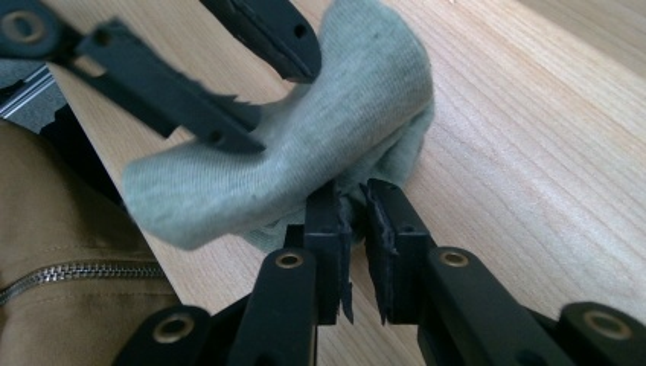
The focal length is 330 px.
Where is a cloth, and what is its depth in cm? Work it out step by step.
Location: (342, 131)
Edges: (175, 245), (424, 49)
Span in pixels = √((424 − 175)² + (245 − 49)²) = 317 px
True span ≈ 7.3 cm
Depth = focal length × true span ÷ span in pixels = 330 × 7.3 ÷ 317 = 7.6 cm
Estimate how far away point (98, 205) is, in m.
0.18
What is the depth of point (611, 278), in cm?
10.0
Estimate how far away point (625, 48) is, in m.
0.12
